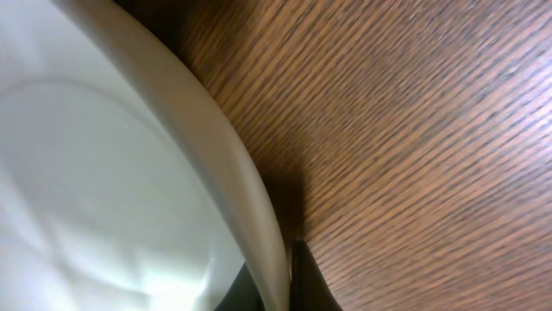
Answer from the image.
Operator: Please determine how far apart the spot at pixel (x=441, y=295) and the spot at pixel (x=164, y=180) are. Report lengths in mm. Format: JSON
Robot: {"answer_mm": 104}
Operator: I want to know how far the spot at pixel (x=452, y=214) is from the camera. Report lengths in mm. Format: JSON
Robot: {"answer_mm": 82}
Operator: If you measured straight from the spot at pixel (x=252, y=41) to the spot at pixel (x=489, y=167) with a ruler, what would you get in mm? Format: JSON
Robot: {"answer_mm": 73}
